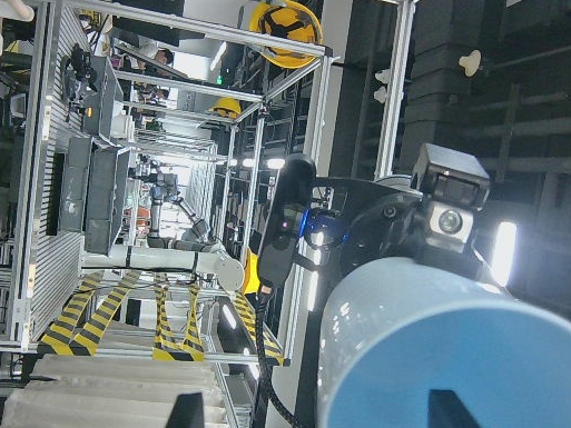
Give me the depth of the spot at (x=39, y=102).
1.63 metres

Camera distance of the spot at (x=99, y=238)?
1.90 metres

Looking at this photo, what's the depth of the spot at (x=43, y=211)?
1.76 metres

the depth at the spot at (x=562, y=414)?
0.17 metres

